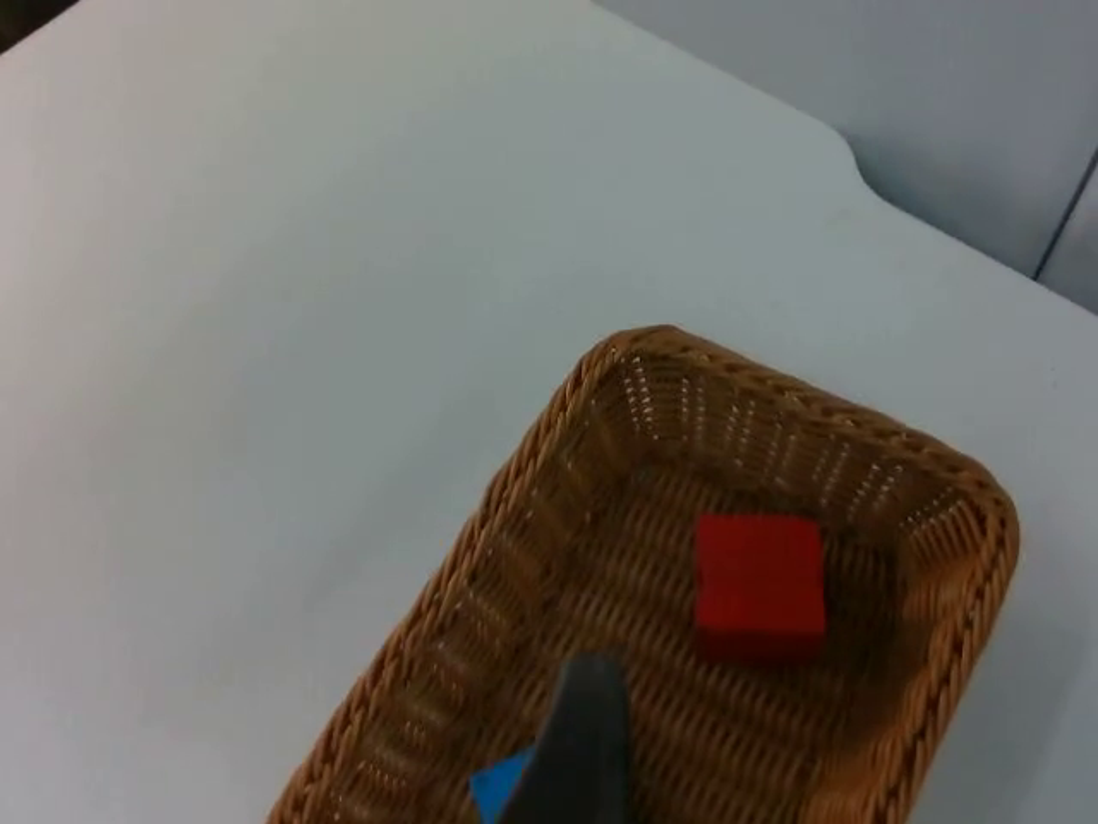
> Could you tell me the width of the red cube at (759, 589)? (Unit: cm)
4.9 centimetres.
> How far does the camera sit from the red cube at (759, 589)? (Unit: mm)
409 millimetres.
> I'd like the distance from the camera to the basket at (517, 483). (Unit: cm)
43.9 centimetres.
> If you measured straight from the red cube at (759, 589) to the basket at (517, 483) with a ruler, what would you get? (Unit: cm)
10.8 centimetres.
